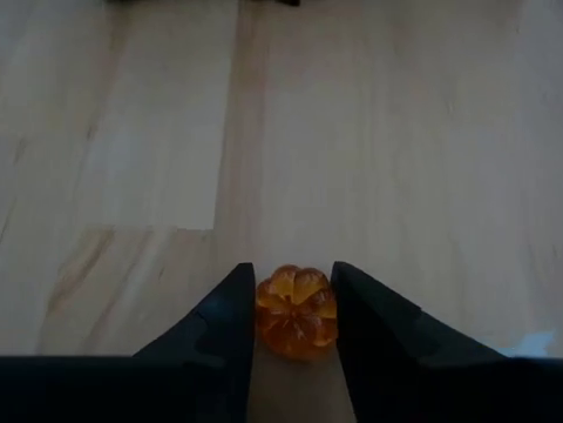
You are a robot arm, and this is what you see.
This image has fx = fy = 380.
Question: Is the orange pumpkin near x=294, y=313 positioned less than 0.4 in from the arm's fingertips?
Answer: no

